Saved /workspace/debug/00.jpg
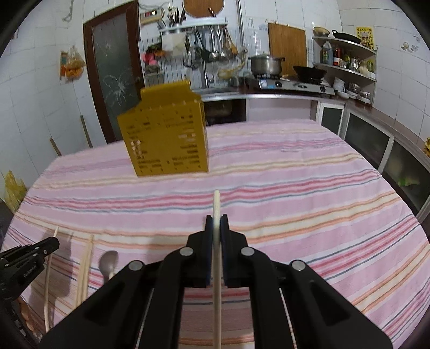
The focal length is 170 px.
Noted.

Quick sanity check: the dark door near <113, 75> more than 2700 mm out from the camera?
No

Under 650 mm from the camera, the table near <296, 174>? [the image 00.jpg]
Yes

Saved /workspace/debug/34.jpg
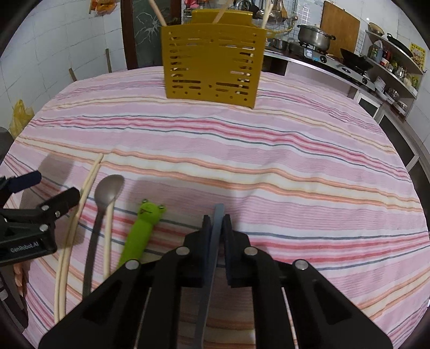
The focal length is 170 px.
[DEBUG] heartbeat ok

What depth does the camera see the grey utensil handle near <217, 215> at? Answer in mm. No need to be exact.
127 mm

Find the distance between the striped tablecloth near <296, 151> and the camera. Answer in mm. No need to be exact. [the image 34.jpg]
179 mm

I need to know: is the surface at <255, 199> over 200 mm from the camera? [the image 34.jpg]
No

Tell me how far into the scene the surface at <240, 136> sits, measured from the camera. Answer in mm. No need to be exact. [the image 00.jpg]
398 mm

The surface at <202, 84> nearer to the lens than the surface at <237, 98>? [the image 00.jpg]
No

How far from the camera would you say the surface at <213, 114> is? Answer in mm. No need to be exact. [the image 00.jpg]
1084 mm

